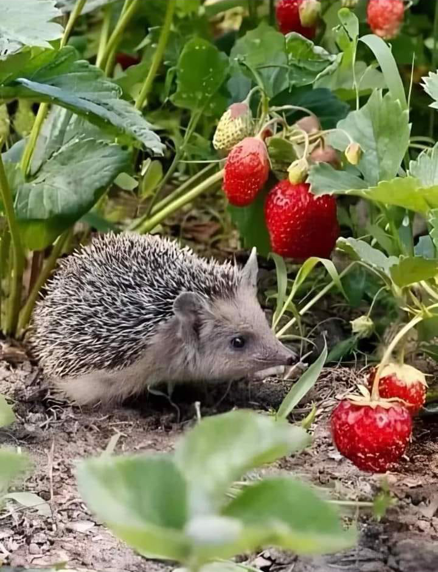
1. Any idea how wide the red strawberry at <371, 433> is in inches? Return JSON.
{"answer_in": 1.4}
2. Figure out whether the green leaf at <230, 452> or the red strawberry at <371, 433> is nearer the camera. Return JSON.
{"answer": "green leaf"}
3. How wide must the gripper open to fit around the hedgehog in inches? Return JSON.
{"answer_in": 3.3}
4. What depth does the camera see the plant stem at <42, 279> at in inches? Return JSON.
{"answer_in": 29.6}
